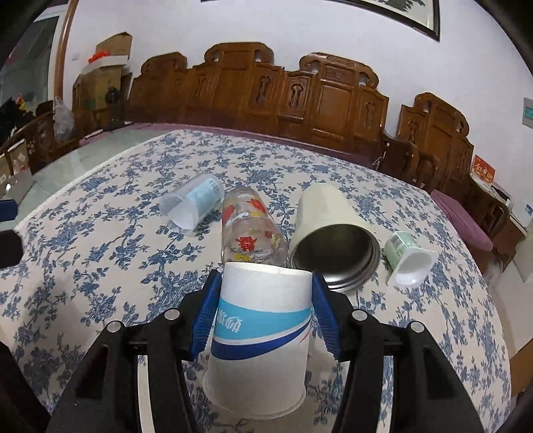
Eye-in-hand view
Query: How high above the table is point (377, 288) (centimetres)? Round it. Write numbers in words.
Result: Zero centimetres
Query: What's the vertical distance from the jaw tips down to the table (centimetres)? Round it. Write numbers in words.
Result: Seven centimetres
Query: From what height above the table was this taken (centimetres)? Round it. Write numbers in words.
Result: Eighteen centimetres
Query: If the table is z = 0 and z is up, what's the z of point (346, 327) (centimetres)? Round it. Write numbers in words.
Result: Eleven centimetres
